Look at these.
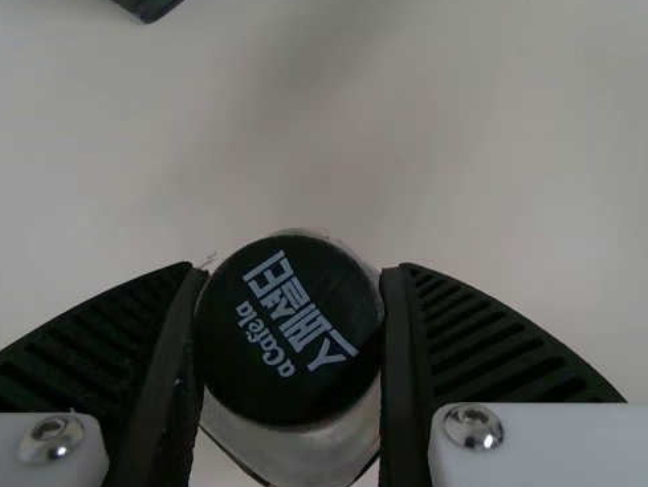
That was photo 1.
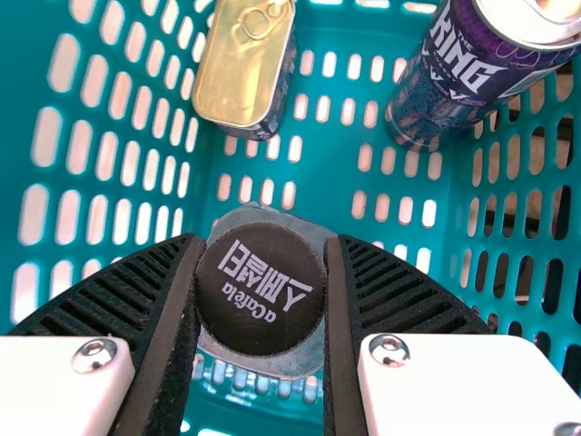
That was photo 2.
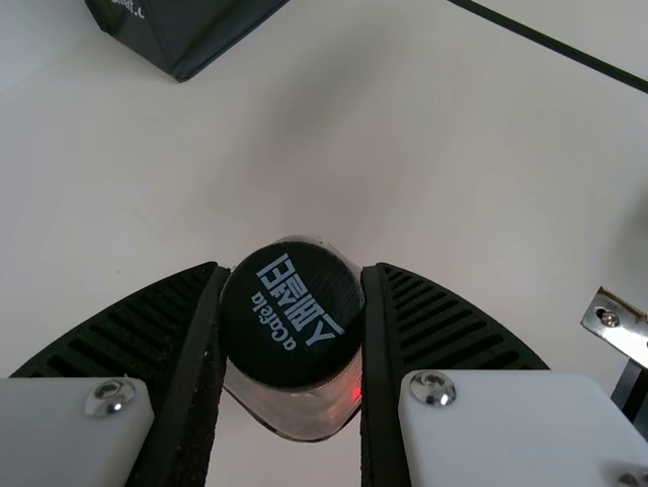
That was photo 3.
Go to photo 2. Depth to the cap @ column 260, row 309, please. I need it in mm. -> 99 mm
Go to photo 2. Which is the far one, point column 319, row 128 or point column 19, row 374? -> point column 319, row 128
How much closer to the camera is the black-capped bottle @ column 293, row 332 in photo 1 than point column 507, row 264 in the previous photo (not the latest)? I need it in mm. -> 91 mm
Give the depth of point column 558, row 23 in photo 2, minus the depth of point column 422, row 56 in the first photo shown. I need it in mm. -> -268 mm
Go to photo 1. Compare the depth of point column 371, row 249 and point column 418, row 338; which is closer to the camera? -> point column 418, row 338
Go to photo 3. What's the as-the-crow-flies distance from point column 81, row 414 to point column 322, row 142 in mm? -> 331 mm
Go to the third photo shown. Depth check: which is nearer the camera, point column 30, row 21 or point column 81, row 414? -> point column 81, row 414
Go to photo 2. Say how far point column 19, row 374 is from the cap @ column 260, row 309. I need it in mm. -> 54 mm
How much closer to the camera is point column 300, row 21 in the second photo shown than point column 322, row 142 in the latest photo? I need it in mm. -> 96 mm
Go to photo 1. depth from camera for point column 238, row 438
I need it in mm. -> 122 mm
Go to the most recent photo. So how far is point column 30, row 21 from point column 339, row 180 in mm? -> 344 mm
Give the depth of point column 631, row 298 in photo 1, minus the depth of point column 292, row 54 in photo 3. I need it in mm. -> -104 mm
